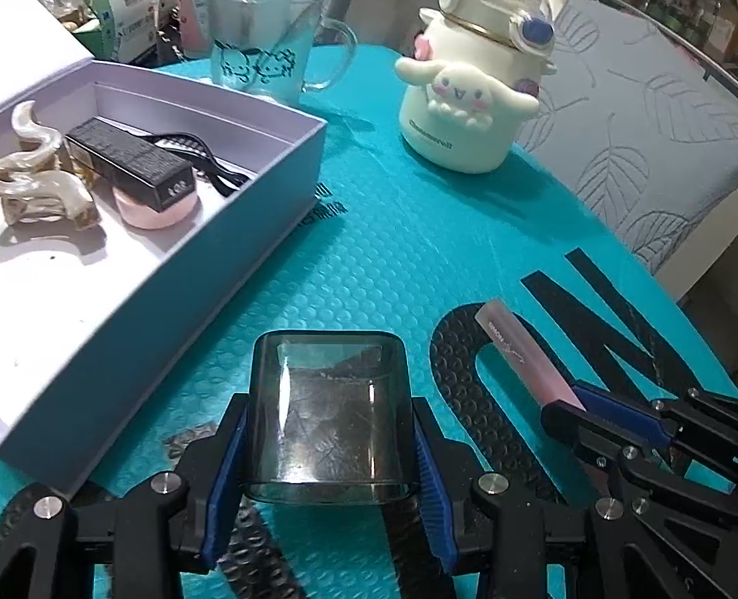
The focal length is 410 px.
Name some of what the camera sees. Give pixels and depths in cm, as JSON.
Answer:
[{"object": "open box", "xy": [167, 275], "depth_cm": 13.5}, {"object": "smoky translucent rounded-rectangular case", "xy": [327, 414], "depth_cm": 9.5}, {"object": "carton", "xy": [136, 158], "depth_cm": 17.9}, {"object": "bottle", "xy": [473, 102], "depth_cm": 24.0}, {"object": "mat", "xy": [394, 262], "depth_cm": 23.5}, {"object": "tube", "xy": [526, 360], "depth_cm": 17.9}]

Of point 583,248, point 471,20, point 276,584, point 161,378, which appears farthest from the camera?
point 583,248

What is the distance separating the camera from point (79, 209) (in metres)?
0.168

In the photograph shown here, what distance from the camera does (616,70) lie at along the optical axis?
1.229 ft

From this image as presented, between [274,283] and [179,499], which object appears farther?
[274,283]

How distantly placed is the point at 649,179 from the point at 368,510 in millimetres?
439

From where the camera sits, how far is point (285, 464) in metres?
0.085

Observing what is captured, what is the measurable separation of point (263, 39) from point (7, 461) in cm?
27.8

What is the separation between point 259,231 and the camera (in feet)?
0.631

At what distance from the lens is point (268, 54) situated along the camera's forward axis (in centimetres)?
24.2

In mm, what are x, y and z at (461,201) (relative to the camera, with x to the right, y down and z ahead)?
(70, -72, 291)

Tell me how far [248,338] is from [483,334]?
4.87 inches

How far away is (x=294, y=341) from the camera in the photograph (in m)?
0.107

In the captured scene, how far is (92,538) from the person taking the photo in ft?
0.188

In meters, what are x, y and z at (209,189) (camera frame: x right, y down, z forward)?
(-0.100, -0.070, 0.236)

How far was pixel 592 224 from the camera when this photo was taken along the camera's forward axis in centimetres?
32.0

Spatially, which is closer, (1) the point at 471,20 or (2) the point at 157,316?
(2) the point at 157,316

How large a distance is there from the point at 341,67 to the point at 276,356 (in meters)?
0.284
